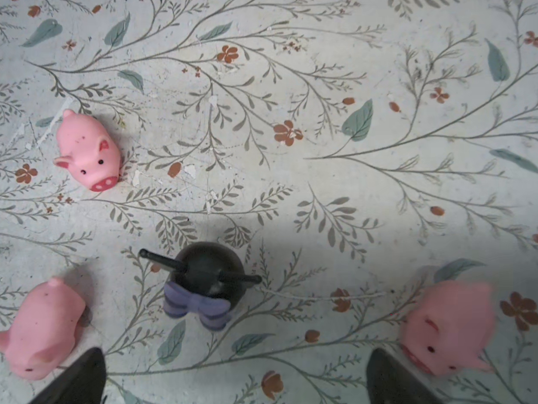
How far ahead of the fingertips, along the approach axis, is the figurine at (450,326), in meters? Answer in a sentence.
The gripper's remaining advance to be level with the figurine at (450,326) is 0.034 m.
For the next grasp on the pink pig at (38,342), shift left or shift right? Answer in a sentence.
For alignment with the pink pig at (38,342), the direction of travel is left.
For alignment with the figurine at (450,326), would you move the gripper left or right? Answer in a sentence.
With the gripper as reference, the figurine at (450,326) sits to the right.
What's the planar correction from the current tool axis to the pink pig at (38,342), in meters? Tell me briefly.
It's 0.097 m left and 0.038 m down.
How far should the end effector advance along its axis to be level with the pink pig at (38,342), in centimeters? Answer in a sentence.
The axial distance from the jaws to the pink pig at (38,342) is 3.8 cm.
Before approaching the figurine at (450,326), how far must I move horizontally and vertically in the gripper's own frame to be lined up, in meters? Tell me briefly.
Move the gripper 0.103 m right and 0.025 m down.
